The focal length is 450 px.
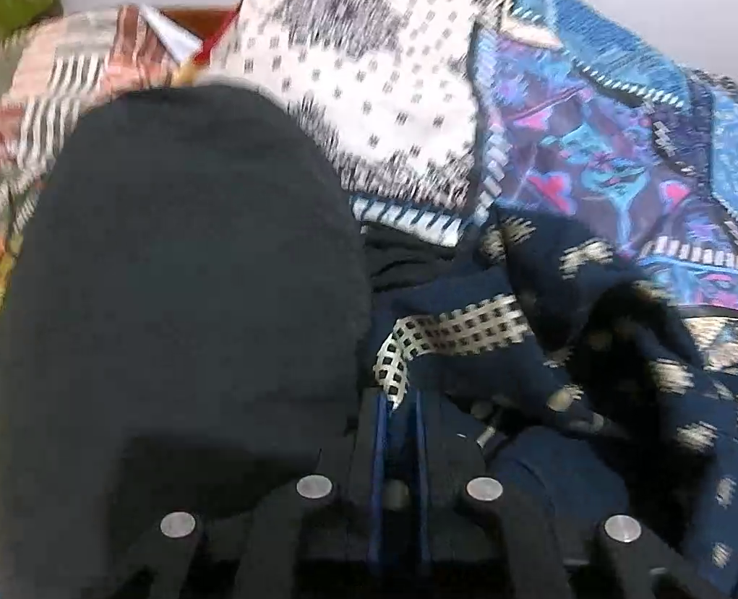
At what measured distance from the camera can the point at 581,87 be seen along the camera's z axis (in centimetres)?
31.3

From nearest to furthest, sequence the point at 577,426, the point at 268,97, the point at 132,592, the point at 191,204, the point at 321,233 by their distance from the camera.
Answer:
the point at 132,592 → the point at 577,426 → the point at 191,204 → the point at 321,233 → the point at 268,97

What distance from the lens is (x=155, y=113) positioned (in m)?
0.166

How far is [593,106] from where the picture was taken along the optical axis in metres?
0.312

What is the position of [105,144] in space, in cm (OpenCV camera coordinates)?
(-11.2, -6.3, 15.4)

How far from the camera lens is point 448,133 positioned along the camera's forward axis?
0.259m

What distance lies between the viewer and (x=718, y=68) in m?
0.958

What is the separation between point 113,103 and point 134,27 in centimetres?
50.9

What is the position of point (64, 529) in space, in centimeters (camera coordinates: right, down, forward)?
(-9.2, 6.8, 9.5)

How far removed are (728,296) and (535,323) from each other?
0.549ft

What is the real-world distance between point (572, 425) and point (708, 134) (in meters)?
0.473

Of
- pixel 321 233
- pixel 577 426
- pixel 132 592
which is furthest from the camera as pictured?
pixel 321 233

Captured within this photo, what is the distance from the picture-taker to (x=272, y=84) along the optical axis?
242mm

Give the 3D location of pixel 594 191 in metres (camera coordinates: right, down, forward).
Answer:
(0.141, -0.068, 0.247)

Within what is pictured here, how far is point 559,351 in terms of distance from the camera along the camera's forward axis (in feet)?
0.433

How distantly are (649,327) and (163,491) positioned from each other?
0.497ft

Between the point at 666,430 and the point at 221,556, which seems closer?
the point at 221,556

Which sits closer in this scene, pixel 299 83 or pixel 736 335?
pixel 736 335

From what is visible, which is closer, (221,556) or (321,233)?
(221,556)

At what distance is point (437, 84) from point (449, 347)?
21.0 centimetres

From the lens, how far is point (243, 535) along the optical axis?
0.069 metres

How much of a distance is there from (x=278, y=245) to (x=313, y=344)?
1.58 inches

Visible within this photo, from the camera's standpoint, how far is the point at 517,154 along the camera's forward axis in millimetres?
264
